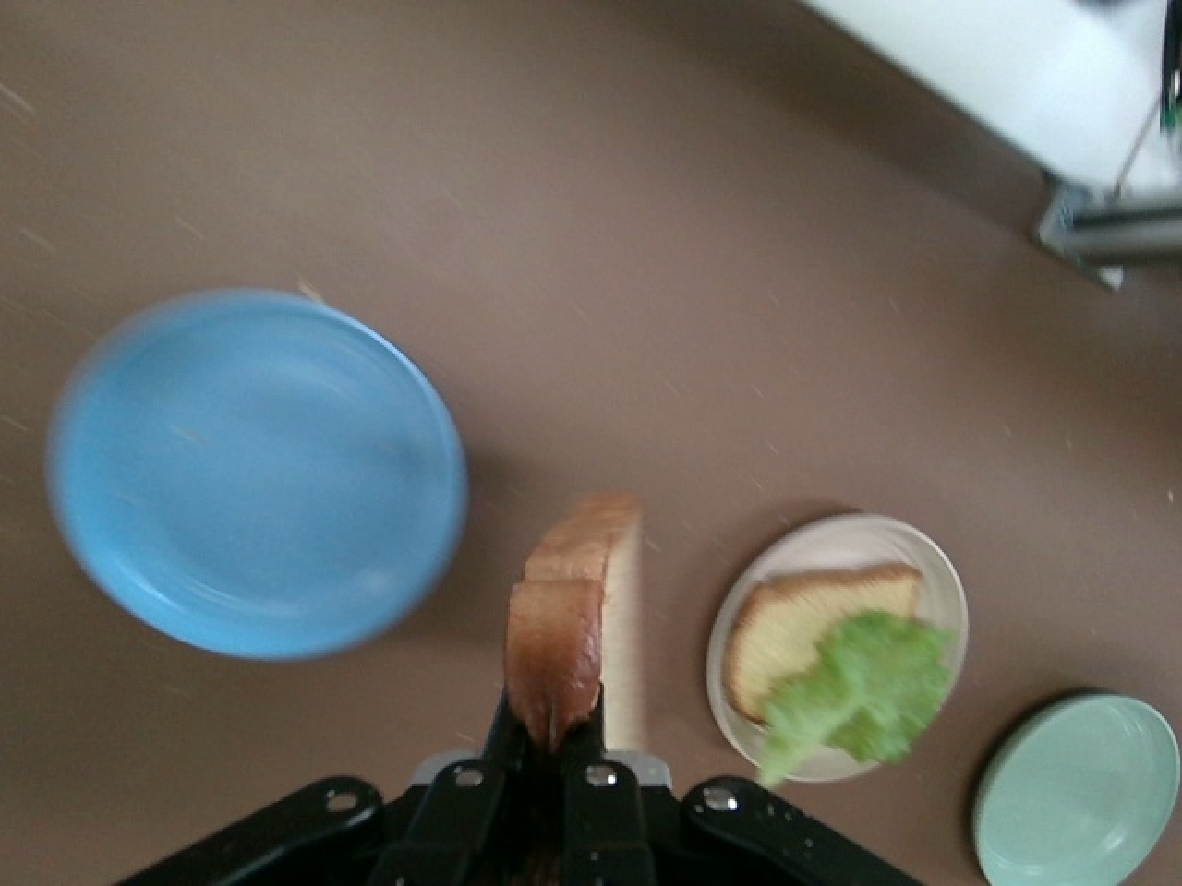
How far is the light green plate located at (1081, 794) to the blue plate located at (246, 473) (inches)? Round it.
around 28 inches
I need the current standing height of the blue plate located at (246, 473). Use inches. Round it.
around 1 inch
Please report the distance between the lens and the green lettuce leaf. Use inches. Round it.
around 19 inches
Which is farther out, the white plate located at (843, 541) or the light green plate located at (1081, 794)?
the light green plate
